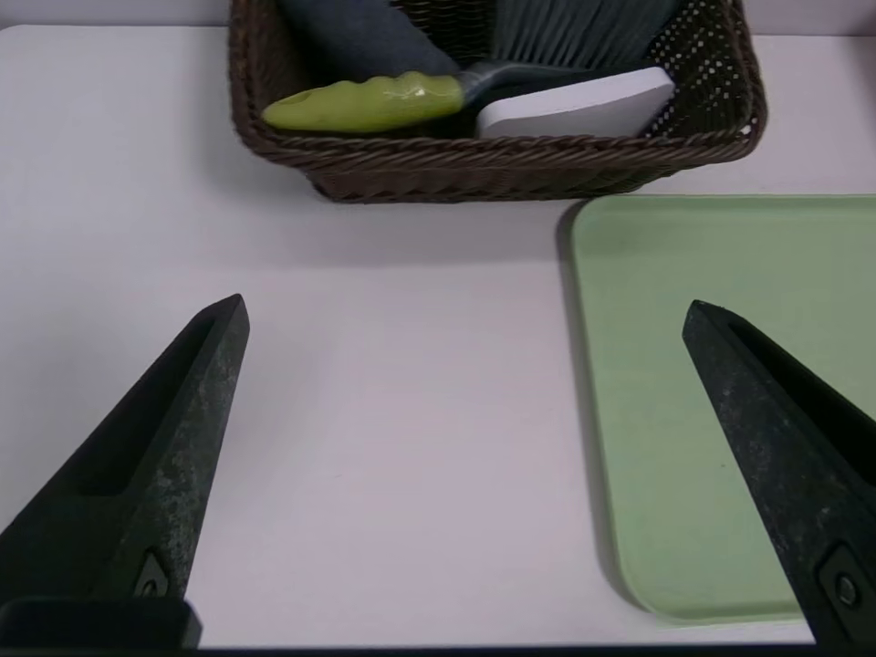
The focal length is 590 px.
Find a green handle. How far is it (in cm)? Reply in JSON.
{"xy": [363, 103], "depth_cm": 31.7}
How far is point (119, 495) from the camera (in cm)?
7.3
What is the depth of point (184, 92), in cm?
43.8
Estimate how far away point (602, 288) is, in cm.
39.0
